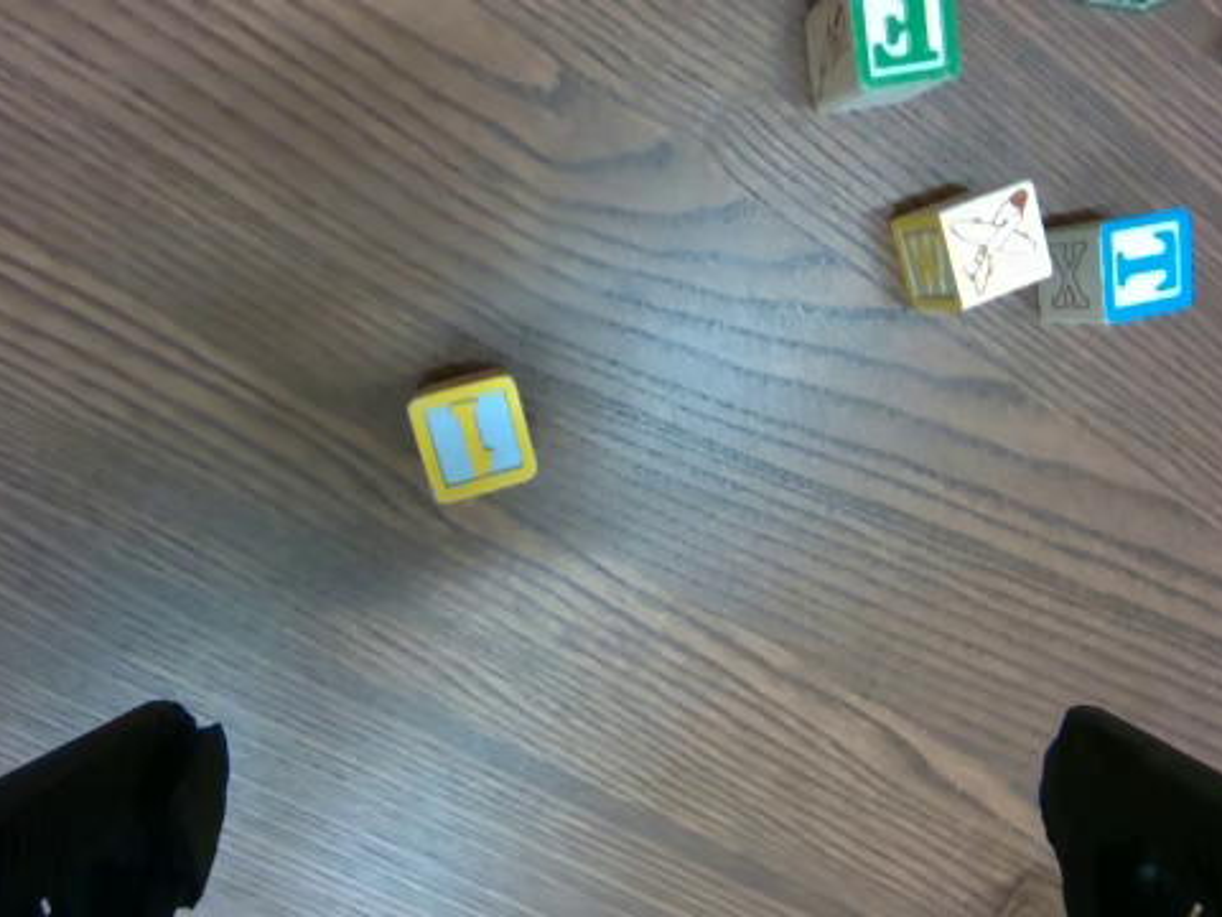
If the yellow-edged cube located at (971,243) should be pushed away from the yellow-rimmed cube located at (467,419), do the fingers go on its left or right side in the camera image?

Left.

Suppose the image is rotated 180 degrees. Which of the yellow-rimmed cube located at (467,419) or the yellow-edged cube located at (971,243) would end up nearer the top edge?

The yellow-rimmed cube.

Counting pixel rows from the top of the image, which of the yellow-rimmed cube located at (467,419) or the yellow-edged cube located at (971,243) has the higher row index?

The yellow-rimmed cube.

